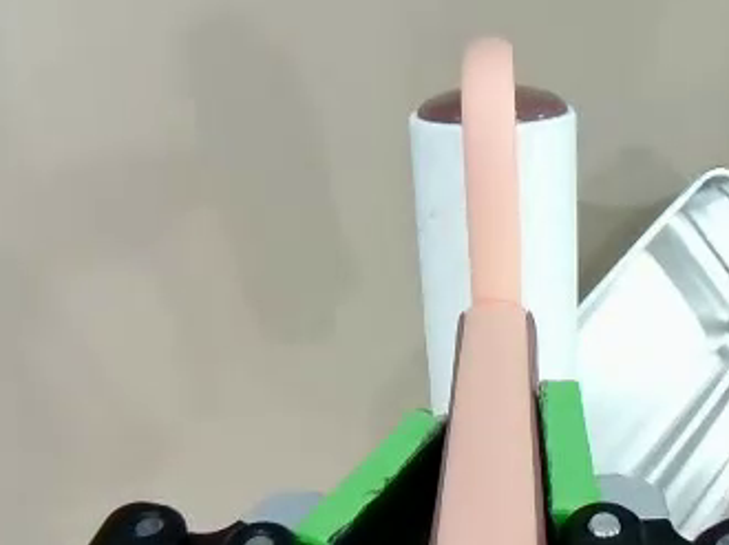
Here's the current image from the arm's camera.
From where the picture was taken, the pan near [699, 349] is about forty-three centimetres away.
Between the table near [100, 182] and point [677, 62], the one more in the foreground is the table near [100, 182].
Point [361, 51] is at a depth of thirty-nine centimetres.
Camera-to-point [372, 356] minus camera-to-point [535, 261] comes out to eighteen centimetres.
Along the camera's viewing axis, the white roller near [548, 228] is nineteen centimetres out.
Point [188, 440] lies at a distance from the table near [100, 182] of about twelve centimetres.
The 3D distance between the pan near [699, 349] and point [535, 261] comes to twenty-eight centimetres.
